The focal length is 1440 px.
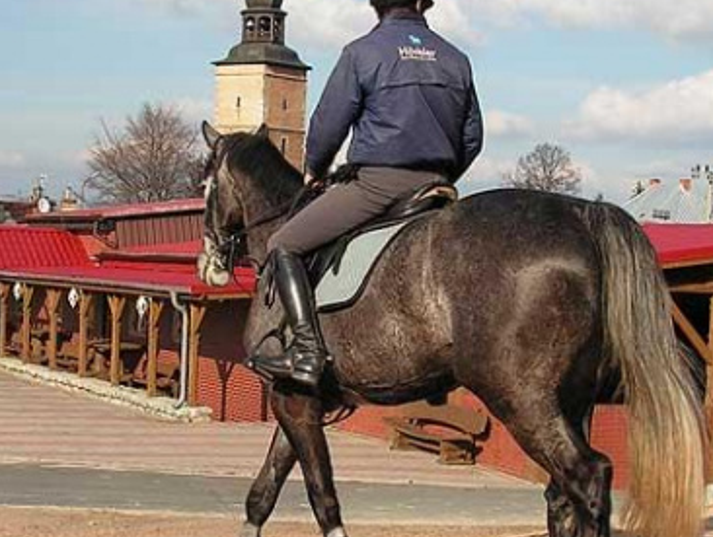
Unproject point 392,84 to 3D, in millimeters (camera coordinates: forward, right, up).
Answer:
(7006, 174, 892)

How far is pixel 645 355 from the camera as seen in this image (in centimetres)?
643

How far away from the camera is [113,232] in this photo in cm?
4425

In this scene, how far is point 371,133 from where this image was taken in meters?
7.08

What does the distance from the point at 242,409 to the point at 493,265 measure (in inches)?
794

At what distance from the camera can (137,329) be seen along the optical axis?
105ft

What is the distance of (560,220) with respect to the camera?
256 inches

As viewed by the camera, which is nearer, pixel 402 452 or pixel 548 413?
pixel 548 413

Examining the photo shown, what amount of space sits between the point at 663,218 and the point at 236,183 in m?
54.1

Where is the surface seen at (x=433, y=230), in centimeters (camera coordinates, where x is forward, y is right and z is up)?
(676, 36, 18)

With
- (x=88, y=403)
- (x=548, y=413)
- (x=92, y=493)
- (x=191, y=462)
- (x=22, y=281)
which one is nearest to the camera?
(x=548, y=413)

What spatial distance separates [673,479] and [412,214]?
5.62 ft

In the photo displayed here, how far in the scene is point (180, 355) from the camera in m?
27.8

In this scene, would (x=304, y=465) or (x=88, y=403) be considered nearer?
(x=304, y=465)

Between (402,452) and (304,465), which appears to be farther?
(402,452)

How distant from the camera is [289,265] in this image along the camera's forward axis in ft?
23.3

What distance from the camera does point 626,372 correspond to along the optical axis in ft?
21.2

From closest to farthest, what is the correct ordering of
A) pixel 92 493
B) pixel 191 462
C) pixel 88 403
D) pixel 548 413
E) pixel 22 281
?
1. pixel 548 413
2. pixel 92 493
3. pixel 191 462
4. pixel 88 403
5. pixel 22 281

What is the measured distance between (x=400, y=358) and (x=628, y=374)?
106cm

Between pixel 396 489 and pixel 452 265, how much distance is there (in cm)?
1179

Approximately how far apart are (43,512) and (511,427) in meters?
8.06

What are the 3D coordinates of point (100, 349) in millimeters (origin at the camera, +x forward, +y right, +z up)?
(31257, -5581, -1765)

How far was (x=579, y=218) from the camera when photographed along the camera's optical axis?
6.54m
